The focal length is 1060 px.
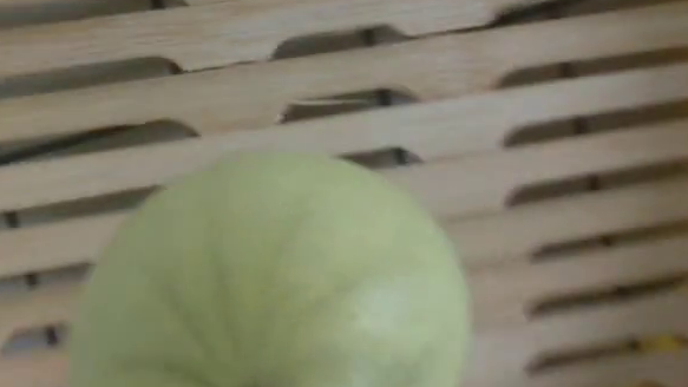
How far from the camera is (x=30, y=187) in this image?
0.21 meters

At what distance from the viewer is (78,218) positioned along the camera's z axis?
0.695ft

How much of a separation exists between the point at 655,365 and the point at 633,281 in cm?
1.9

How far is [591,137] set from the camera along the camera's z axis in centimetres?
23.8

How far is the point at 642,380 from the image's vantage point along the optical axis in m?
0.24

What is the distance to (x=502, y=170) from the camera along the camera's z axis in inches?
9.15

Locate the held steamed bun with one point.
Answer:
(269, 307)

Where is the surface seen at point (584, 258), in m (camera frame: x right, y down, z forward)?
(0.052, 0.014, 0.238)

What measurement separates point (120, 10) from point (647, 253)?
0.12 m

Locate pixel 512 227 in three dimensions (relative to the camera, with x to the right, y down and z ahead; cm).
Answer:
(3.6, 0.7, 23.3)

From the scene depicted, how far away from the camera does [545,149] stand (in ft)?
0.77

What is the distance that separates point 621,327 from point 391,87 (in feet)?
0.24

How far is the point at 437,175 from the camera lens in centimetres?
22.9

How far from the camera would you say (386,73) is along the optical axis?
22.6 centimetres
